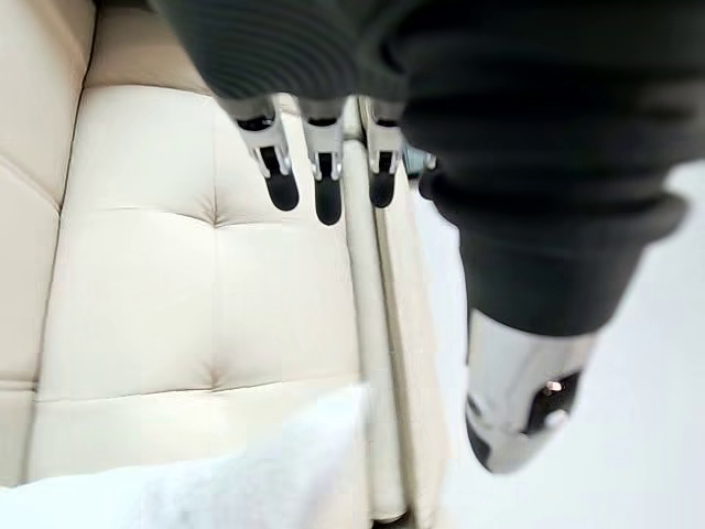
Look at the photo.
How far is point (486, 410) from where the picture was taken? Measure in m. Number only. 0.085
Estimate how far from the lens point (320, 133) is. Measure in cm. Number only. 14.7
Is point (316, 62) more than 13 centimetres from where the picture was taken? no
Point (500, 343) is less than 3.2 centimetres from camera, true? no
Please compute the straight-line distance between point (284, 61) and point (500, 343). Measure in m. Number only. 0.072
